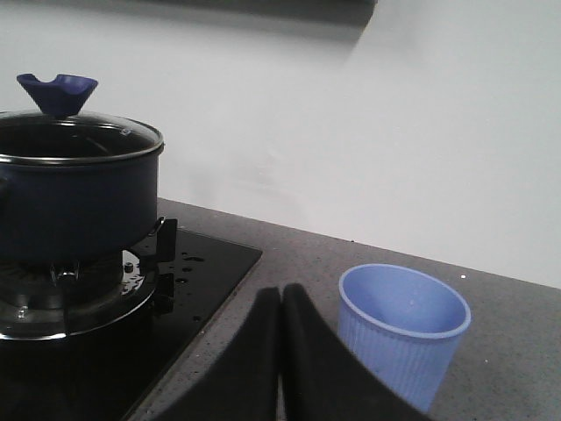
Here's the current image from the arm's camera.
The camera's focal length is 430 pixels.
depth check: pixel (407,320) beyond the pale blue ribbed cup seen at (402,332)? Yes.
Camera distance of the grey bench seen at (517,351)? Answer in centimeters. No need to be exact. 42 centimeters.
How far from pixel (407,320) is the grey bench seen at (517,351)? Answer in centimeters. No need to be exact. 18 centimeters.
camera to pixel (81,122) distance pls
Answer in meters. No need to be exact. 0.39 meters.
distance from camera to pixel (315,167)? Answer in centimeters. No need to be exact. 60 centimeters.
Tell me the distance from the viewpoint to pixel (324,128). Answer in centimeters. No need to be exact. 58 centimeters.
